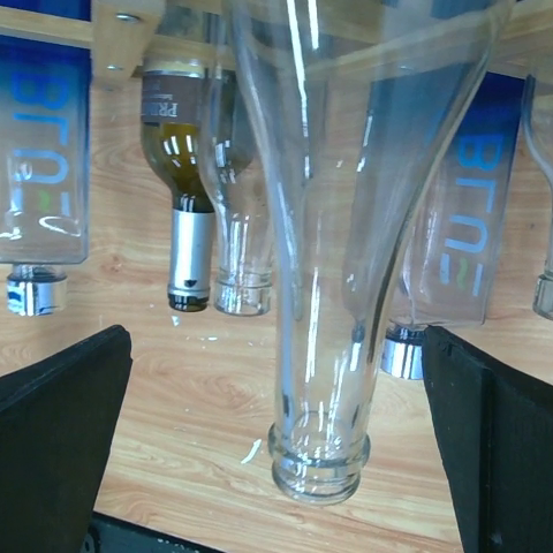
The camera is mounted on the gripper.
Are the gripper and the rack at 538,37 aligned to within 5 centimetres? (yes/no) No.
How far from the camera would you say the rack is (centimeters)? 13.1 centimetres.
how much to nudge the hand left or right for the blue-tinted bottle at 29,75
Measure in centimeters. Left by 13.8 centimetres.
What's the approach-axis offset to the blue-tinted bottle at 29,75 from the fingertips (centimeters)? 17.1 centimetres.
